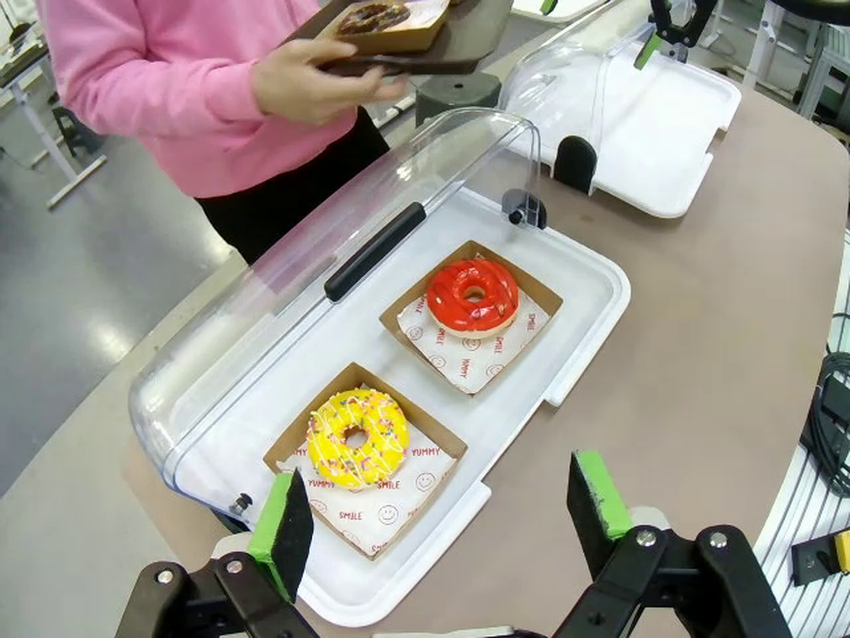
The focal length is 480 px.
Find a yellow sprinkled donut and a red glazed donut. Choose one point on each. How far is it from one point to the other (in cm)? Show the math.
Yellow sprinkled donut: at (369, 411), depth ≈ 43.1 cm
Red glazed donut: at (473, 295), depth ≈ 50.0 cm
Offset in the image plane ≈ 14.9 cm
Depth offset = 50.0 − 43.1 = 6.9 cm
Distance = √(offset in the image plane² + depth offset²) = √(14.9² + 6.9²) = 16.4 cm
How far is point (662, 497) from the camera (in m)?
0.394
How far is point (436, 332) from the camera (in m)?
0.496
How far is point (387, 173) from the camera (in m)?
0.376
